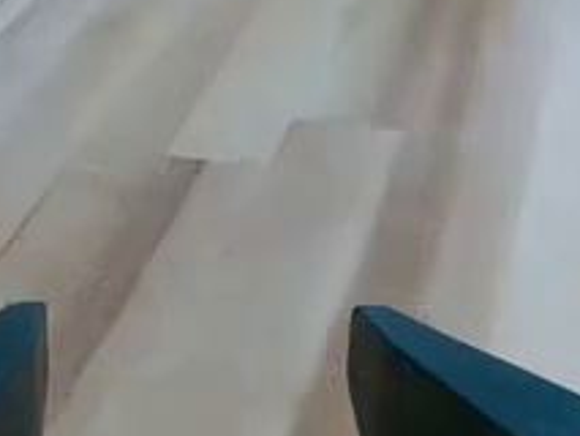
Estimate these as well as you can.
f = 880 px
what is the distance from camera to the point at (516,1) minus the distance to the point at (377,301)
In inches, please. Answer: 4.8 inches
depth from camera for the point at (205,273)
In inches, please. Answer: 11.7 inches
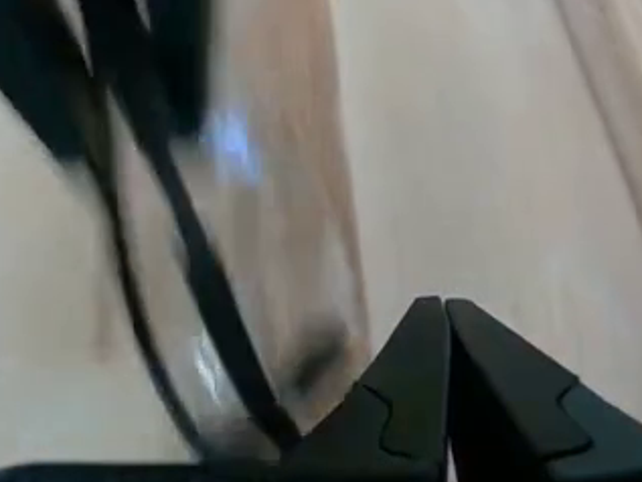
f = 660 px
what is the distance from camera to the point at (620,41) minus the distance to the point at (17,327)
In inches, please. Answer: 1.3 inches
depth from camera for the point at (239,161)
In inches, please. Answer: 6.6 inches
